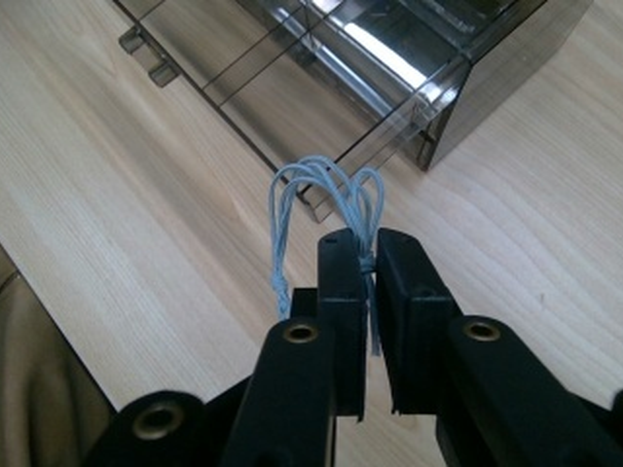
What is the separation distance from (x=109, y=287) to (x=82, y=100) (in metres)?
0.135

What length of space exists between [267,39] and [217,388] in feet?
0.762

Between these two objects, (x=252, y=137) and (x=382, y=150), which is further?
(x=252, y=137)

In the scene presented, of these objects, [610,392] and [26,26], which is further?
[26,26]

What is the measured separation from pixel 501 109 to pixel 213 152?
0.190m

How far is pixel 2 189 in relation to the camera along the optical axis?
284 mm

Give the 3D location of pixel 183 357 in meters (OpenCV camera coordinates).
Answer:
(-0.073, 0.071, 0.245)

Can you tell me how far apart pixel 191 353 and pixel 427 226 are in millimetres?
157

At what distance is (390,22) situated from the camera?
0.956 feet

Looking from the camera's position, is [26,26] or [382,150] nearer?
[382,150]

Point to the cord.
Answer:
(345,203)

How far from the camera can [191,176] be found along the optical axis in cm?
27.5

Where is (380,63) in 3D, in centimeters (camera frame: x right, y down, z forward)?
(4.7, -11.6, 28.5)

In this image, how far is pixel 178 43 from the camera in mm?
304

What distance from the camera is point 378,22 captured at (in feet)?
0.958

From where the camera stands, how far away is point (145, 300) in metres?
0.256

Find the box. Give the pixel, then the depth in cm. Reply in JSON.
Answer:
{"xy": [374, 72], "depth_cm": 28.4}

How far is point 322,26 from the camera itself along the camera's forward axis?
297 mm

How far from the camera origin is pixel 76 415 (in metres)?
0.258
